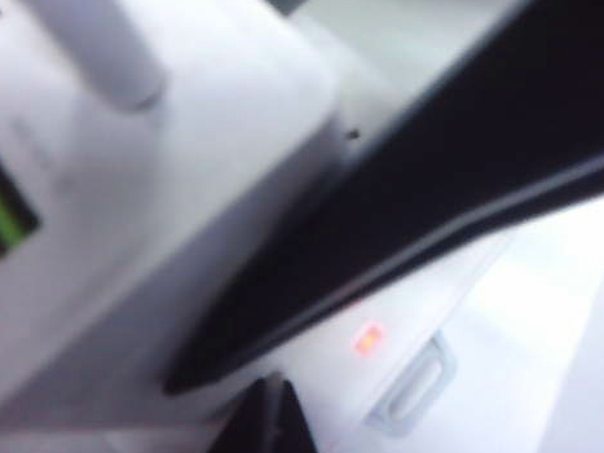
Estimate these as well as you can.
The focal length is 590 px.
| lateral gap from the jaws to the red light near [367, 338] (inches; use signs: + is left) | -0.7 |
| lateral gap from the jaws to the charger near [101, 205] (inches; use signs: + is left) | 0.5 |
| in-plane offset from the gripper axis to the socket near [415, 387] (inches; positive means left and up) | (-1.1, -1.3) |
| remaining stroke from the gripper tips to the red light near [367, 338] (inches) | 1.1 |
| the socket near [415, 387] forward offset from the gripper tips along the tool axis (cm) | 2.7 |
